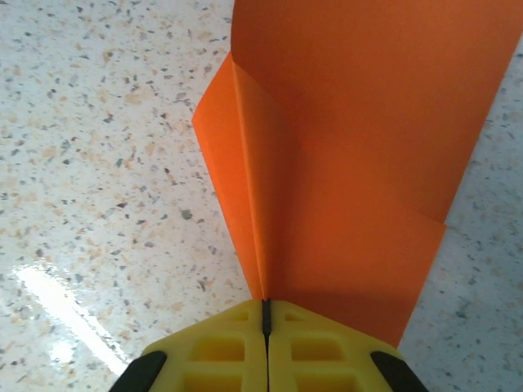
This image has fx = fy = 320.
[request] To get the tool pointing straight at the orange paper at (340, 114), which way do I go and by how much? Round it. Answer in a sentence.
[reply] Lining up the fingers on the orange paper means moving them 3 centimeters to the right and 5 centimeters up.
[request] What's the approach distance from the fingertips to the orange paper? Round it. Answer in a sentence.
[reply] Counting only the direction the gripper points, the orange paper is ahead of the jaw tips by 5 centimeters.
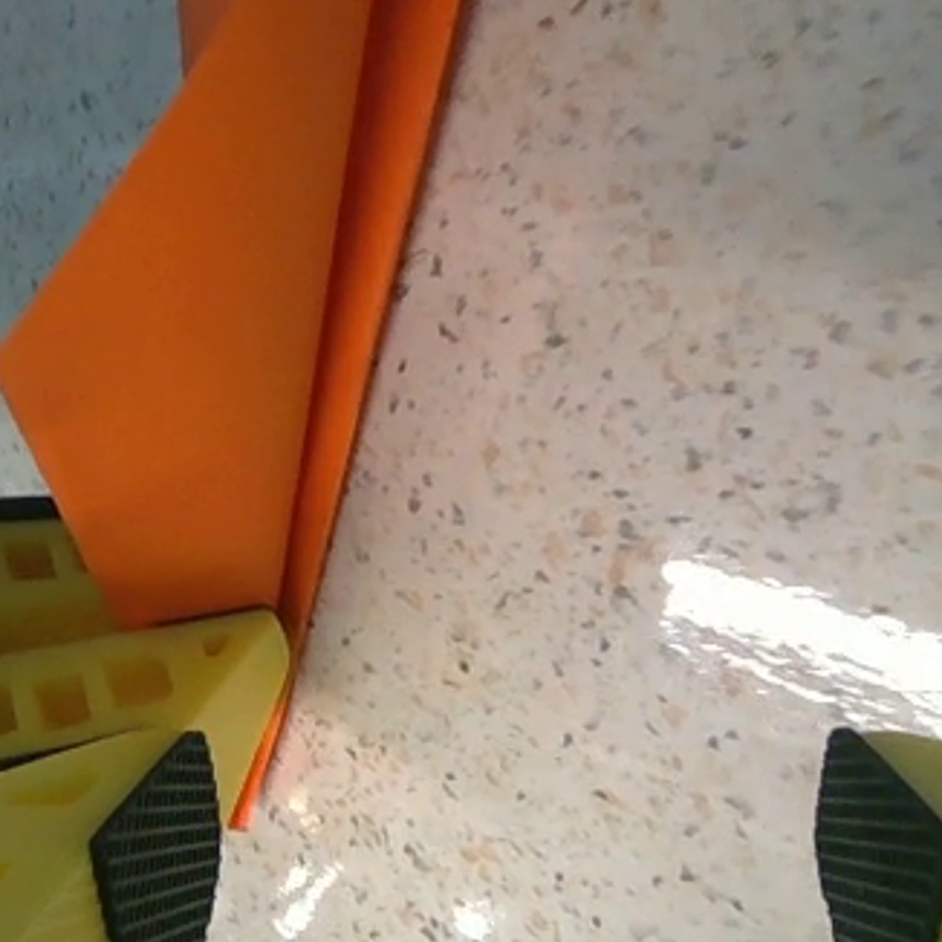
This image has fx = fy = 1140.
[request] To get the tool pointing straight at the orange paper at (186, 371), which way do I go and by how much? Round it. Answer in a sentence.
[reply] Lining up the fingers on the orange paper means moving them 5 centimeters to the left and 0 centimeters up.
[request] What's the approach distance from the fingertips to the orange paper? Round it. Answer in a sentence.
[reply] Counting only the direction the gripper points, the orange paper is ahead of the jaw tips by 7 centimeters.
